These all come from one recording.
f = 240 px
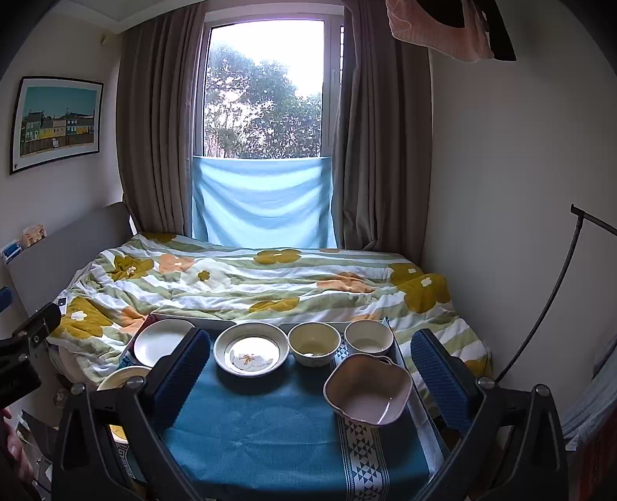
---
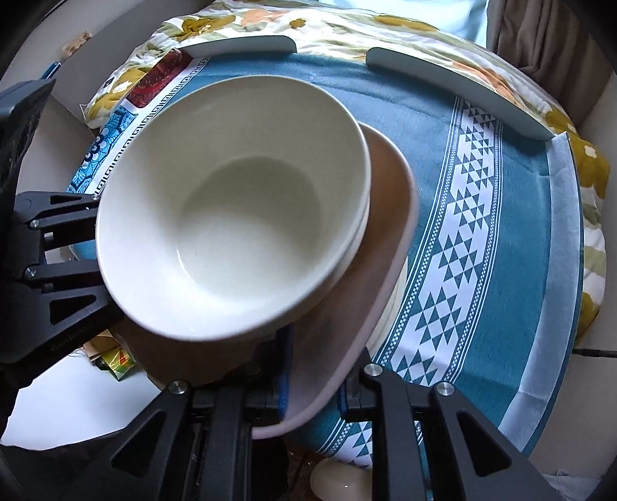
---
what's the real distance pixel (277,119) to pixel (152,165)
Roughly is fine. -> Approximately 7 centimeters
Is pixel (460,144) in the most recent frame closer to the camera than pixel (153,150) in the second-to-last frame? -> Yes
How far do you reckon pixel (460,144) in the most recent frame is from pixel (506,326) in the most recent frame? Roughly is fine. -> Approximately 18 centimeters
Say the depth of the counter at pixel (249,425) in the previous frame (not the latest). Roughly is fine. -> Approximately 34 centimeters
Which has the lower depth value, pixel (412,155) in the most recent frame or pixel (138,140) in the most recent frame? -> Pixel (138,140) in the most recent frame
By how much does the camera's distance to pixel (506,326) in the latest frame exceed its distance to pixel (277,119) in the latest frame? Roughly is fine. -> Approximately 3 centimeters
